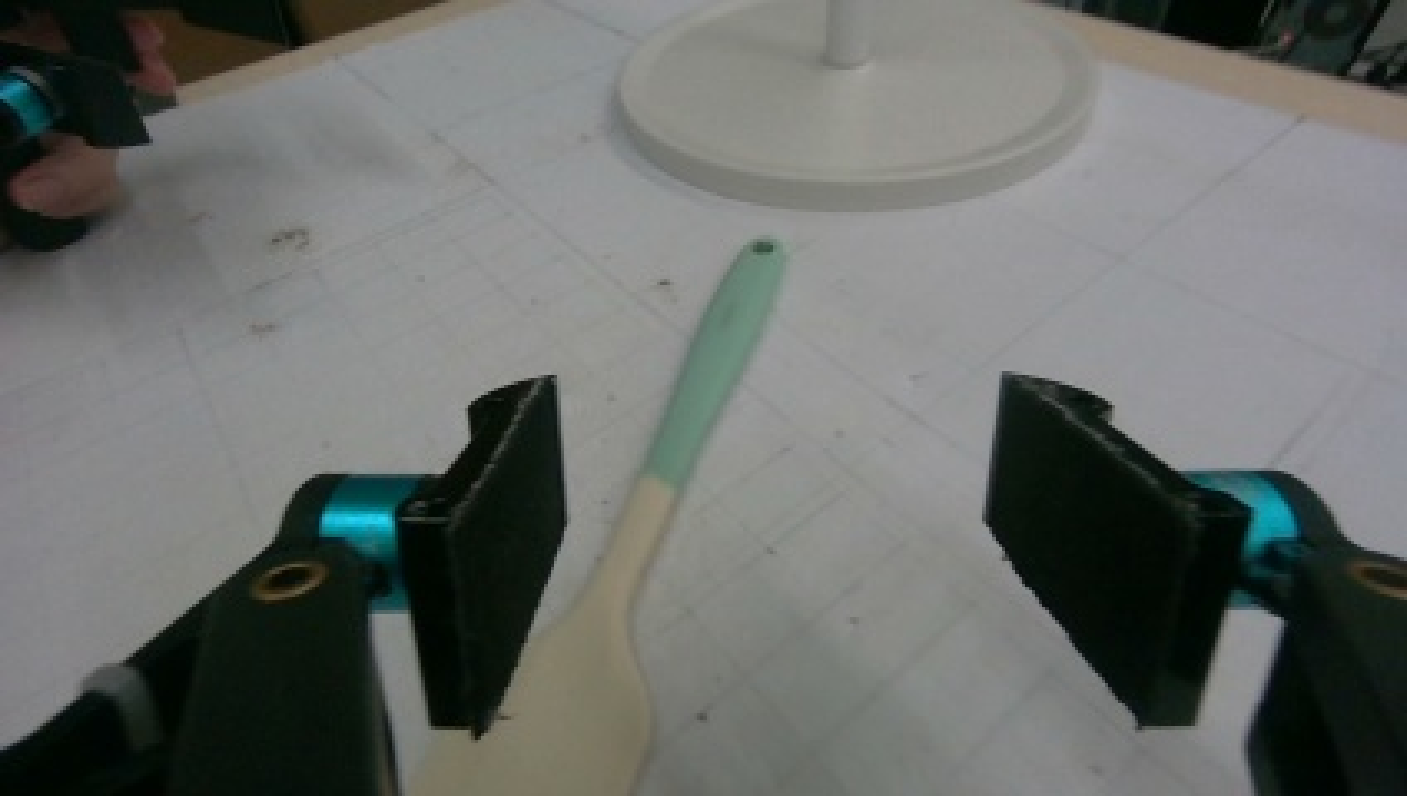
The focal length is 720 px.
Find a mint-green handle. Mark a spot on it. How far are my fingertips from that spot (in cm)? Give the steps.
Where the fingertips would meet: pixel (759, 439), depth ≈ 11.2 cm
Mint-green handle: pixel (741, 306), depth ≈ 22.6 cm
Ahead = object depth - fingertip depth = 22.6 - 11.2 = 11.4 cm
Right of the fingertips ≈ 0.3 cm
Down from the fingertips ≈ -3.5 cm
Total distance = √(ahead² + right² + down²) = √(11.4² + 0.3² + (-3.5)²) = 11.9 cm
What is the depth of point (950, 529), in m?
0.166
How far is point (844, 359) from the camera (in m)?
0.207
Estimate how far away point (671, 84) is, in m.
0.319
